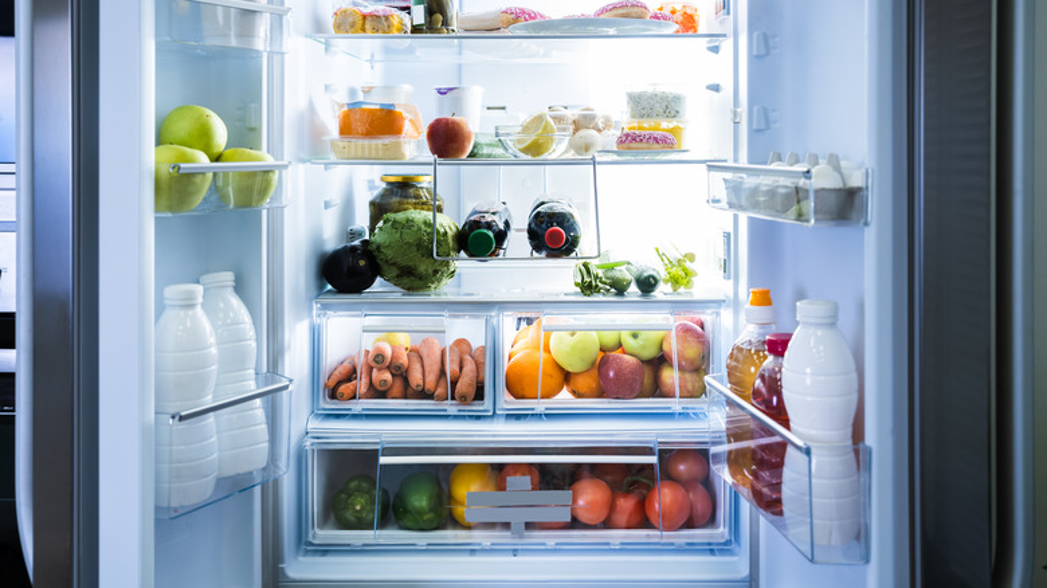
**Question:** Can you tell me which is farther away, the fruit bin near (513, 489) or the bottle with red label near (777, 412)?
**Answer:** fruit bin

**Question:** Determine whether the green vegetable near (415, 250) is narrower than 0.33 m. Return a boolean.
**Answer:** True

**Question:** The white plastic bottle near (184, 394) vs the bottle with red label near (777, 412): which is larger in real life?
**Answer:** white plastic bottle

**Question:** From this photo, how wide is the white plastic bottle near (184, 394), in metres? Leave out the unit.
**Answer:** 0.07

